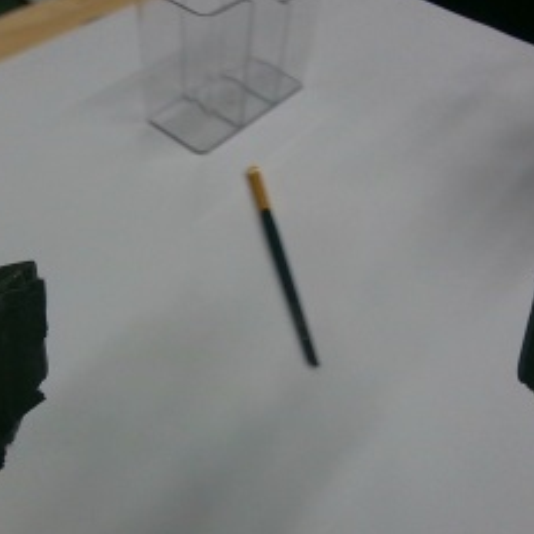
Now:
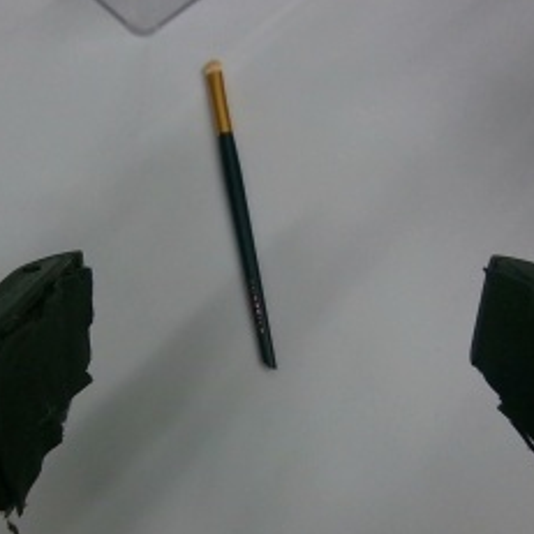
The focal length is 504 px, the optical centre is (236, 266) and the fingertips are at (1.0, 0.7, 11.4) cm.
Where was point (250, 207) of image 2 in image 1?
[288, 257]
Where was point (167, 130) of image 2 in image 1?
[218, 216]
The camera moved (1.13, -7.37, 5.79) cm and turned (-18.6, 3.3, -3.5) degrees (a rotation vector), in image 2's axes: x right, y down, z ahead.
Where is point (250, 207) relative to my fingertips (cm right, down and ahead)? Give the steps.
Same point in image 1: (288, 257)
Lens distortion: small
With the camera's turn undone = (288, 257) rotated by (18.6, -3.3, 3.5) degrees = (267, 89)
Parallax in y = 89 - 207 = -118 px
Pixels from centre = 89 - 266 = -177 px
Depth = (focal length · move down - pixels from centre · move ahead) / parallax = (504 · (-7.37) - (-177) · 5.79) / (-118) = (-3714.48 - (-1024.83)) / (-118) = -2689.65 / (-118) = 22.8 cm
Right of the camera = (x - centre x) · depth / focal length = (250 - 236) · 22.8 / 504 = 0.6 cm
Down from the camera = (y - centre y) · depth / focal length = (207 - 266) · 22.8 / 504 = -2.7 cm
From the fingertips = (right, down, depth) - fingertips = (0.6, -2.7, 22.8) - (1.0, 0.7, 11.4) = (-0.4, -3.4, 11.4) cm
Between the fingers? no
